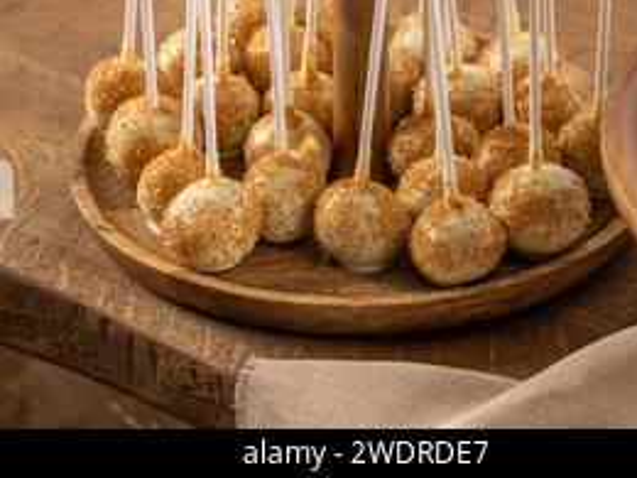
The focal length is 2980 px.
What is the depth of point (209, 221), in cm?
107.6
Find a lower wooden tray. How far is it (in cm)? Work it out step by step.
Position in the image: (317, 283)
Opposite edges: (96, 234), (591, 273)
Apparent size = sqrt((591 - 96)^2 + (273 - 234)^2) = 497 px
Actual size: about 18.1 cm
Depth = focal length * actual size / apparent size = 2980 * 18.1 / 497 = 108.5 cm
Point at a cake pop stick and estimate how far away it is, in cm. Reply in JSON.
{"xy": [189, 30], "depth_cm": 109.7}
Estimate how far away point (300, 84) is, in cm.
115.7
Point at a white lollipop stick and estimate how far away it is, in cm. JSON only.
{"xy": [207, 67], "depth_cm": 107.7}
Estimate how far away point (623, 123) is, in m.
0.996
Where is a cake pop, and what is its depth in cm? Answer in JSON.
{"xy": [211, 197], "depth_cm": 107.8}
